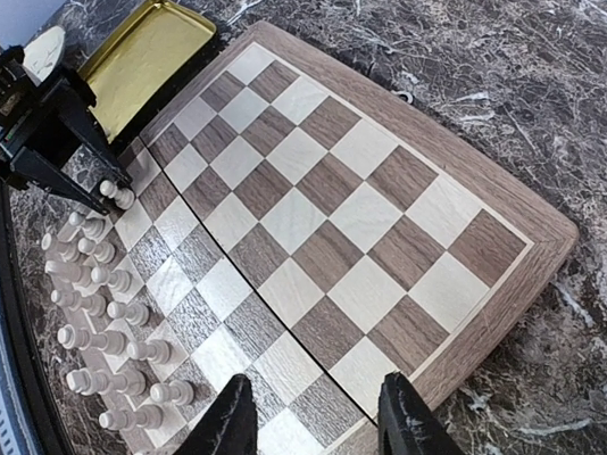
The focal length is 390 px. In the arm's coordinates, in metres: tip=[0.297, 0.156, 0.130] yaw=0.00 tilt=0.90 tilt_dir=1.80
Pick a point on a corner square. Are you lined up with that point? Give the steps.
Corner square: pixel (487, 247)
Spot straight below the gripper: (374, 376)
Error right in the image: about 0.062 m
Error up in the image: about 0.060 m
Image right, in the arm's axes = (cos(yaw), sin(yaw)) = (cos(0.00), sin(0.00)) = (1.000, 0.000)
Image up, in the arm's axes = (-sin(yaw), cos(yaw)) = (0.000, 1.000)
Move = error right * image right + error up * image up = 0.062 * (1.000, 0.000) + 0.060 * (0.000, 1.000) = (0.062, 0.060) m
Target = tip + move = (0.297, 0.156) + (0.062, 0.060) = (0.359, 0.216) m
Length of the move = sqrt(0.062^2 + 0.060^2) = 0.086 m
Lined up (within 0.02 m)? 0.086 >= 0.02, so no
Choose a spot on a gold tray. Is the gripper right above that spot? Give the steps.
Gold tray: pixel (163, 33)
Spot straight below the gripper: (374, 376)
Error right in the image: about -0.213 m
Error up in the image: about 0.336 m
Image right, in the arm's axes = (cos(yaw), sin(yaw)) = (cos(0.00), sin(0.00)) = (1.000, 0.000)
Image up, in the arm's axes = (-sin(yaw), cos(yaw)) = (0.000, 1.000)
Move = error right * image right + error up * image up = -0.213 * (1.000, 0.000) + 0.336 * (0.000, 1.000) = (-0.213, 0.336) m
Target = tip + move = (0.297, 0.156) + (-0.213, 0.336) = (0.084, 0.492) m
Length of the move = sqrt((-0.213)^2 + 0.336^2) = 0.398 m
Lined up (within 0.02 m)? 0.398 >= 0.02, so no
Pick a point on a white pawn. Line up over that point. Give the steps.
White pawn: pixel (123, 196)
Spot straight below the gripper: (374, 376)
Error right in the image: about -0.176 m
Error up in the image: about 0.119 m
Image right, in the arm's axes = (cos(yaw), sin(yaw)) = (cos(0.00), sin(0.00)) = (1.000, 0.000)
Image up, in the arm's axes = (-sin(yaw), cos(yaw)) = (0.000, 1.000)
Move = error right * image right + error up * image up = -0.176 * (1.000, 0.000) + 0.119 * (0.000, 1.000) = (-0.176, 0.119) m
Target = tip + move = (0.297, 0.156) + (-0.176, 0.119) = (0.121, 0.275) m
Length of the move = sqrt((-0.176)^2 + 0.119^2) = 0.212 m
Lined up to begin with (within 0.02 m)? 0.212 >= 0.02, so no
